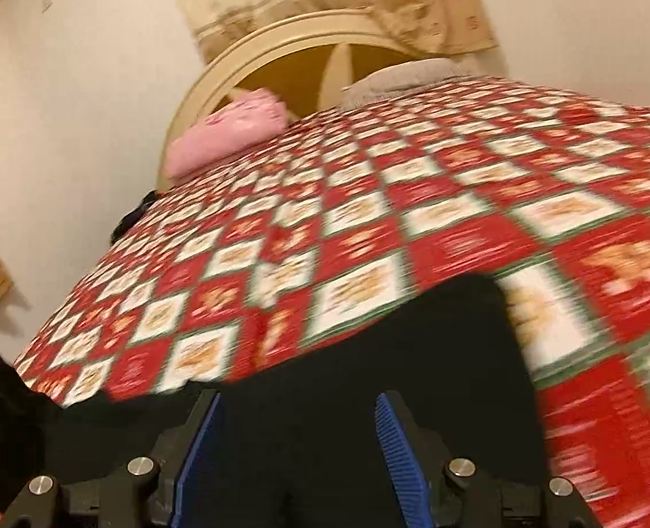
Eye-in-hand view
Measured from the camera, pixel x=358, y=102 is 144.4 cm away.
By my estimate, pixel x=461, y=249 is 26.8 cm from the camera.
In this image, the depth of pixel x=557, y=127 is roughly 50.4 cm.
Between pixel x=582, y=435 and pixel x=300, y=140, the more distant from the lens is pixel x=300, y=140.
The z-distance from the camera to pixel x=545, y=159 is 40.7 cm.
distance from pixel x=545, y=159 to pixel x=557, y=127 is roughly 18.3 cm
